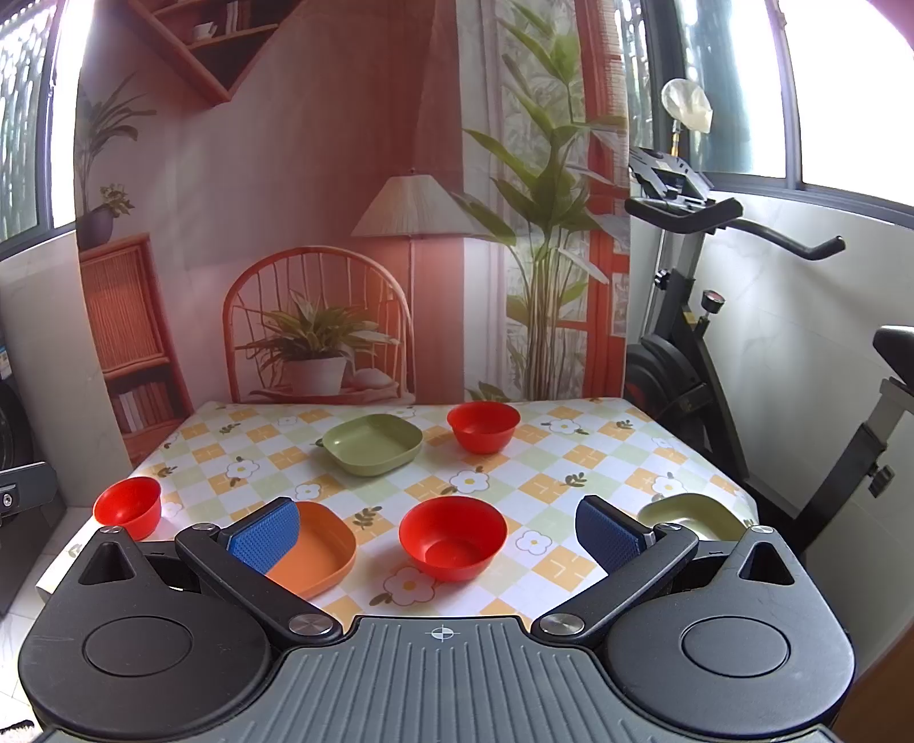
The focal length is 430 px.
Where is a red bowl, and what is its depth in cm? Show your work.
Location: (490, 416)
Edges: (452, 427), (515, 427)
Apparent size = 515 - 452 = 63 px
Real size: about 10.4 cm
Distance from the camera = focal length * real size / apparent size = 430 * 10.4 / 63 = 71.0 cm
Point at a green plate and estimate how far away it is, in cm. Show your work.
Location: (369, 444)
Edges: (333, 458), (419, 429)
Apparent size = sqrt((419 - 333)^2 + (458 - 429)^2) = 91 px
Real size: about 14.7 cm
Distance from the camera = focal length * real size / apparent size = 430 * 14.7 / 91 = 69.5 cm
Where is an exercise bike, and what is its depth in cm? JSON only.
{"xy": [671, 378], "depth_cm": 91.5}
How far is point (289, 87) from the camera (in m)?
0.63
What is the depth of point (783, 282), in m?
0.78
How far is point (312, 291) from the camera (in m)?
0.83
